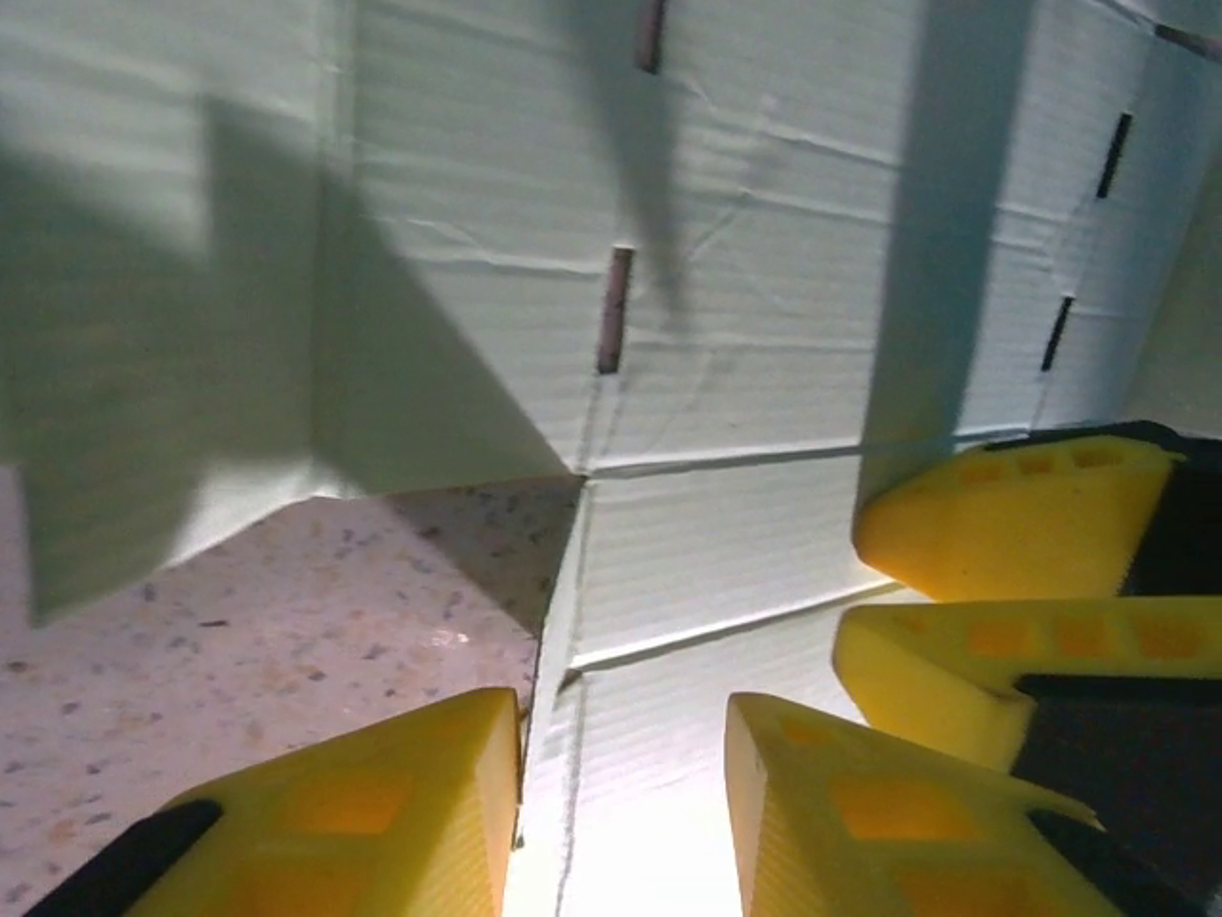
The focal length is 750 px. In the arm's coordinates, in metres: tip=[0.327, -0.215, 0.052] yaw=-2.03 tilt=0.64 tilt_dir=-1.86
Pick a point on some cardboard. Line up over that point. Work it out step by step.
Cardboard: at (764, 287)
Spot straight below the gripper: (481, 594)
Error right in the picture ~ 0.059 m
Error up in the picture ~ 0.045 m
Picture right, in the arm's axes = (cos(yaw), sin(yaw)) = (cos(-2.03), sin(-2.03)) = (-0.443, -0.896)
Picture up, in the arm's axes = (-sin(yaw), cos(yaw)) = (0.896, -0.443)
Move = error right * picture right + error up * picture up = 0.059 * (-0.443, -0.896) + 0.045 * (0.896, -0.443) = (0.014, -0.073) m
Target = tip + move = (0.327, -0.215) + (0.014, -0.073) = (0.341, -0.288) m
Distance to move = sqrt(0.014**2 + (-0.073)**2) = 0.074 m
Lined up already (within 0.02 m)? 0.074 >= 0.02, so no
